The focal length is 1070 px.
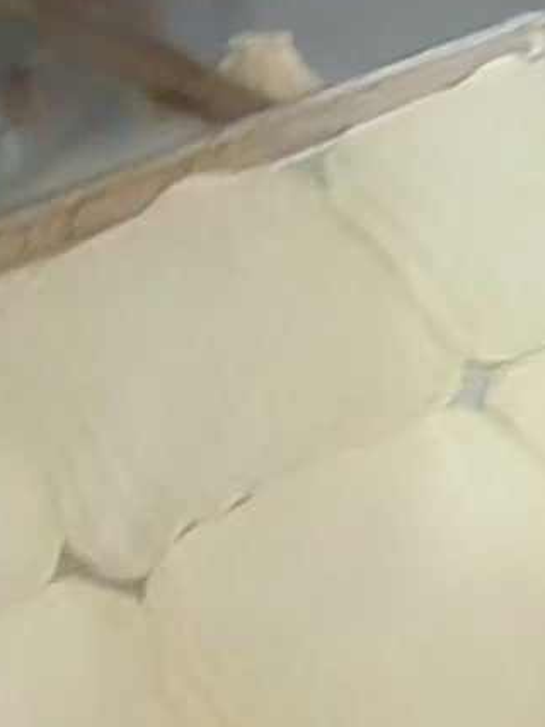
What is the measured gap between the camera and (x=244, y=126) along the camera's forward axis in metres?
0.591

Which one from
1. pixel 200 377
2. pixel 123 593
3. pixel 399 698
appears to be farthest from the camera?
pixel 200 377

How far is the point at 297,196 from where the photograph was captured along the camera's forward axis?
58.1 cm

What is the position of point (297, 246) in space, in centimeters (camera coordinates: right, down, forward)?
(1.3, -6.1, 56.1)

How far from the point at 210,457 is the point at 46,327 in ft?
0.371

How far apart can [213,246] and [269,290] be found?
4.5cm

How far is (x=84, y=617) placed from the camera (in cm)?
43.3

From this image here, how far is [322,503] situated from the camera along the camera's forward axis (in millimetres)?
459

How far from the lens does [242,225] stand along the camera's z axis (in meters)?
0.574

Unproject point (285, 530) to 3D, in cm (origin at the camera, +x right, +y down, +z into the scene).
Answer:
(0.5, 7.1, 45.3)

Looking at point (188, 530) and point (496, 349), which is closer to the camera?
point (188, 530)

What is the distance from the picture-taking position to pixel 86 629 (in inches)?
16.88

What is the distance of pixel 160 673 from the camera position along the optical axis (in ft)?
1.358

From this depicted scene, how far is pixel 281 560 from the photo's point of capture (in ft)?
1.454

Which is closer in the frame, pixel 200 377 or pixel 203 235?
pixel 200 377

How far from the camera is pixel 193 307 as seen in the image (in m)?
0.540

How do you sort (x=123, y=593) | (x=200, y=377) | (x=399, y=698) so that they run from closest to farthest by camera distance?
(x=399, y=698), (x=123, y=593), (x=200, y=377)

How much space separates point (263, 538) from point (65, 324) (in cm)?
15.7

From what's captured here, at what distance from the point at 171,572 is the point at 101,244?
0.197 m

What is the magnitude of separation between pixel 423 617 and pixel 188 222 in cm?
25.7

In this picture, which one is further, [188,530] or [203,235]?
[203,235]

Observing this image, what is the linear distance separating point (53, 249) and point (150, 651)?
0.230 m

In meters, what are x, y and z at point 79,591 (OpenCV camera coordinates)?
(-0.080, 0.095, 0.441)
